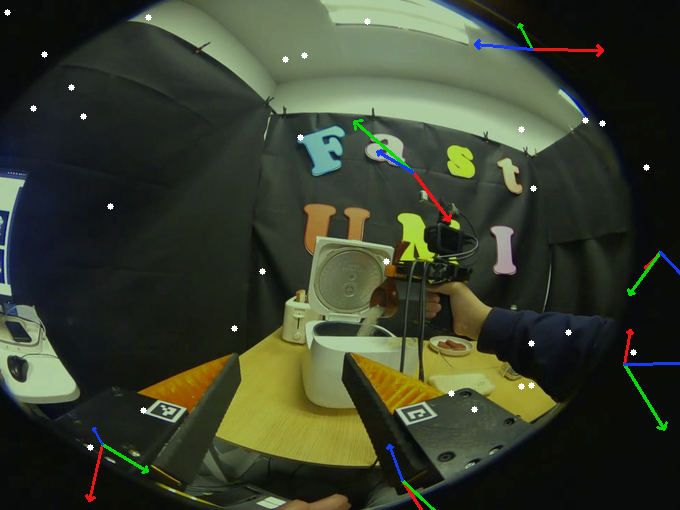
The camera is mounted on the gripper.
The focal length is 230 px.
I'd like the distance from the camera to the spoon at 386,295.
15.0 inches
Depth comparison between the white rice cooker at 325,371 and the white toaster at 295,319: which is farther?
the white toaster
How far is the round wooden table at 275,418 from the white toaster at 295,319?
16.9 inches
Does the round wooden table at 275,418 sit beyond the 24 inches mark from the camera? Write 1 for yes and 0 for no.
0
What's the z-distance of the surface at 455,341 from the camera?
33.3 inches
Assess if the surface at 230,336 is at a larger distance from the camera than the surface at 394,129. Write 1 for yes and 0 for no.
0
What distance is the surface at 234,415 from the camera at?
10.7 inches
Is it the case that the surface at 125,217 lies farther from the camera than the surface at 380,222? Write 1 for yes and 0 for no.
0
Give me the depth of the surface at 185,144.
23.4 inches
